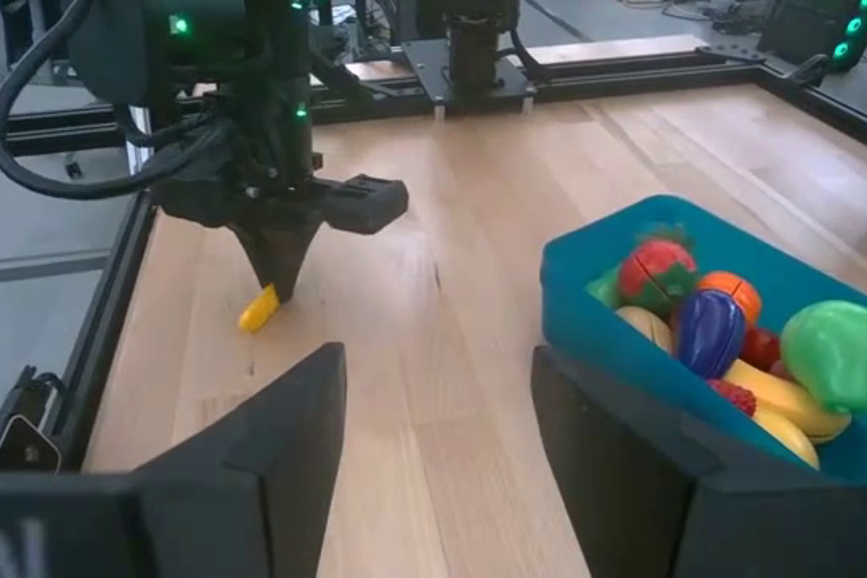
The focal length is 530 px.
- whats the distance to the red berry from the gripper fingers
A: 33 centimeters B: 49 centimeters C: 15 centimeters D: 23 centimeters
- D
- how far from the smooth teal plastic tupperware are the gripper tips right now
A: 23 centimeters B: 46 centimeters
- A
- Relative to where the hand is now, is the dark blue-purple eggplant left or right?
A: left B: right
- B
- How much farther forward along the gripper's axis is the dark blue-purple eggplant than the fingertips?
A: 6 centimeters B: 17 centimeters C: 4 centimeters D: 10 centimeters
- B
